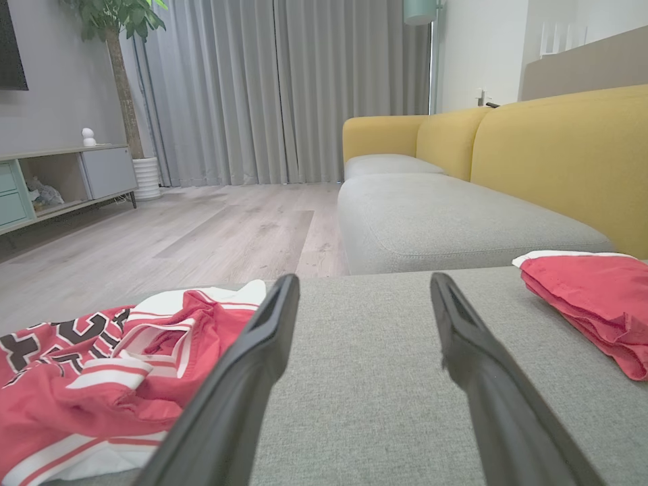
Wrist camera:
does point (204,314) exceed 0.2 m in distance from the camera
Yes.
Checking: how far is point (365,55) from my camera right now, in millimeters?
3380
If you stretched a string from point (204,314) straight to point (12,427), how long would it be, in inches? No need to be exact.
6
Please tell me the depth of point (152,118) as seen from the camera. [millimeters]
3622
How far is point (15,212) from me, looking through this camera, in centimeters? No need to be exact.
180
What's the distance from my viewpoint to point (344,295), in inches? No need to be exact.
16
